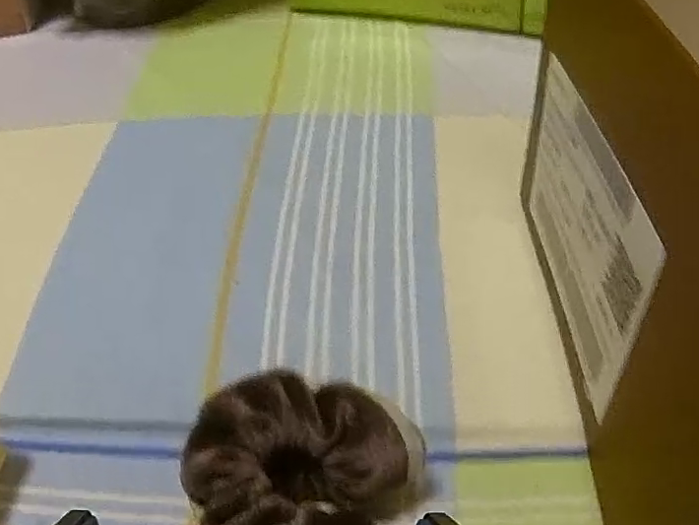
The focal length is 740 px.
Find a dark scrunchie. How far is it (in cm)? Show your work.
Position in the image: (292, 470)
Opposite edges: (187, 495), (404, 439)
Apparent span = sqrt((404 - 187)**2 + (495 - 439)**2) = 224 px
True span ~ 5.5 cm
Distance from the camera = focal length * true span / apparent span = 740 * 5.5 / 224 = 18.2 cm
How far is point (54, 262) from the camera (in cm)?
27.3
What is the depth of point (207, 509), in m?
0.17
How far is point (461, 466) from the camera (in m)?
0.21
